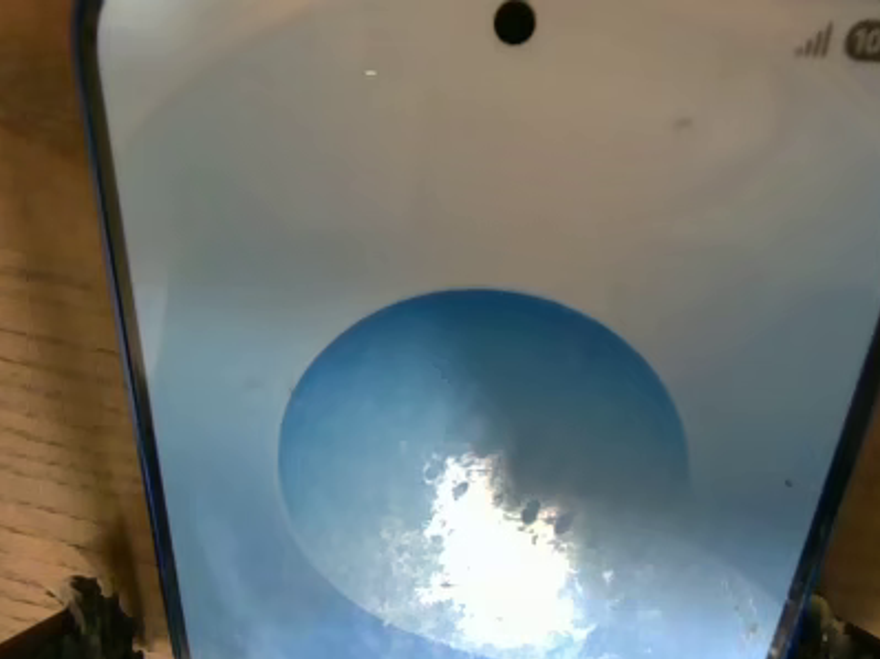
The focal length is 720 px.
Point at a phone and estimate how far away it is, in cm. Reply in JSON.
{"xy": [521, 230], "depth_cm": 7.2}
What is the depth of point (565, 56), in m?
0.065
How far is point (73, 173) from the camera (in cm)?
7.4
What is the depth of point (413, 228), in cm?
7.2
